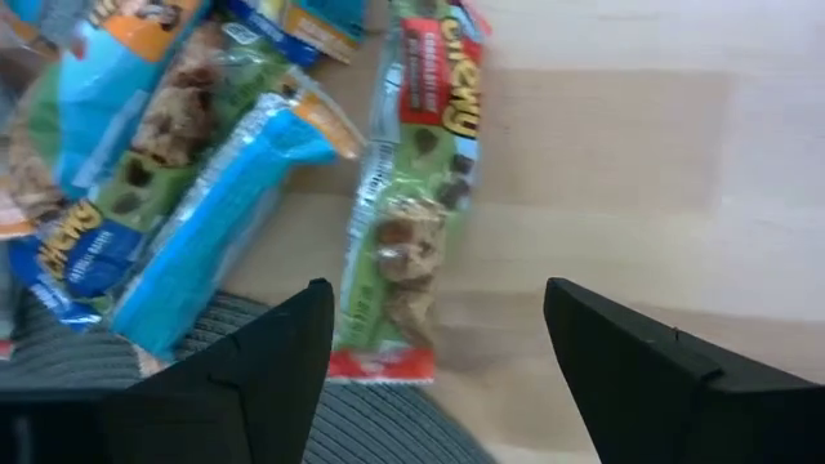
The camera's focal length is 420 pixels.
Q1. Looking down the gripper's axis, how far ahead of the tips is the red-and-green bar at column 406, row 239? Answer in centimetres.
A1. Approximately 2.5 centimetres.

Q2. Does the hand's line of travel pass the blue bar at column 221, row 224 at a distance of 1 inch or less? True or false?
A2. False

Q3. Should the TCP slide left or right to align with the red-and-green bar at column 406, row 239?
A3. Confirmed: left.

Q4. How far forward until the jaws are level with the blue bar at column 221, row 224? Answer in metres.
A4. That'd be 0.029 metres.

